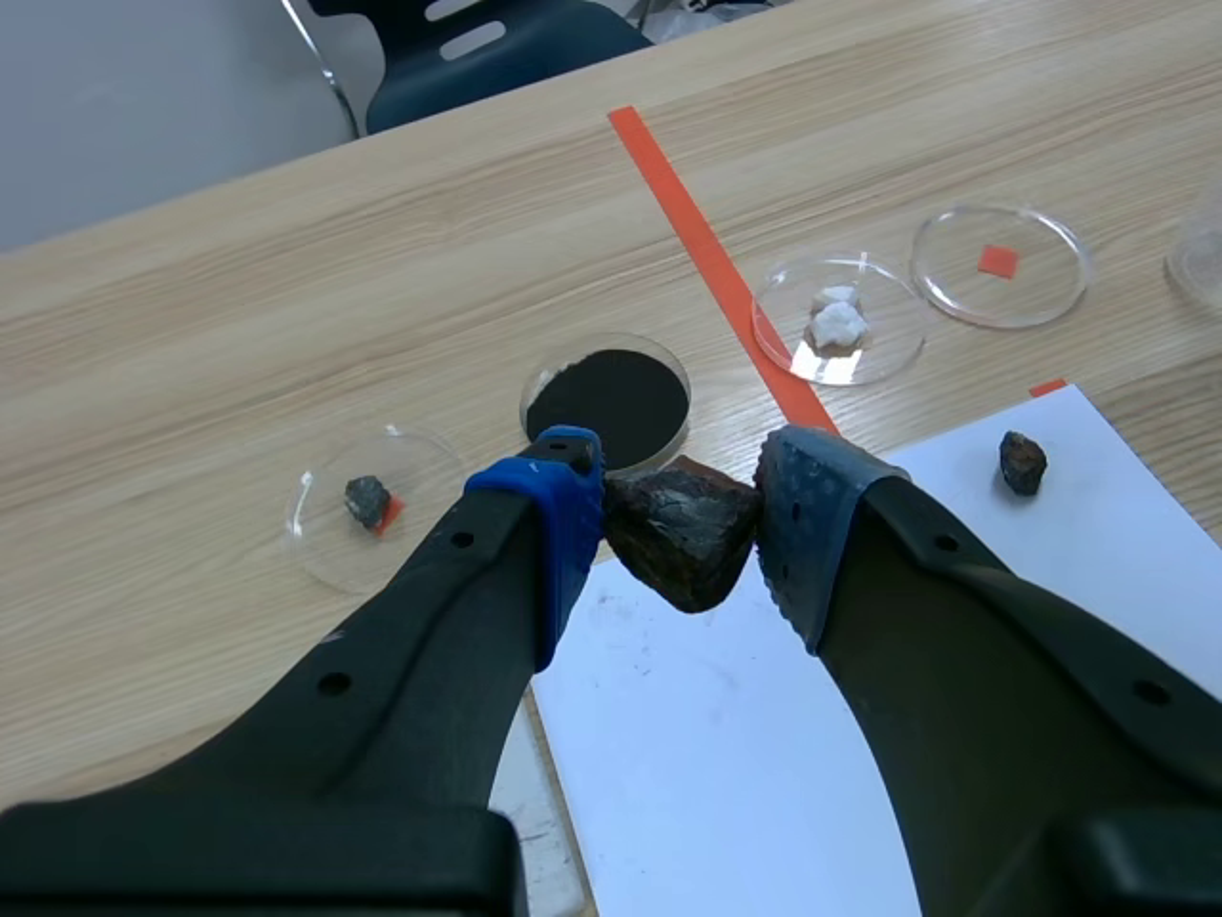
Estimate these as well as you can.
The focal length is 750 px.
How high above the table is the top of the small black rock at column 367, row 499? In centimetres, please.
2.0

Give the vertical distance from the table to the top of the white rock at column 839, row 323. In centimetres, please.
1.6

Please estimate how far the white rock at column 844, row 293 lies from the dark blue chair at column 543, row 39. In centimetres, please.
93.9

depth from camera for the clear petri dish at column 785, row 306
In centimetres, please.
42.0

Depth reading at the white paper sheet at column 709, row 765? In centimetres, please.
30.0

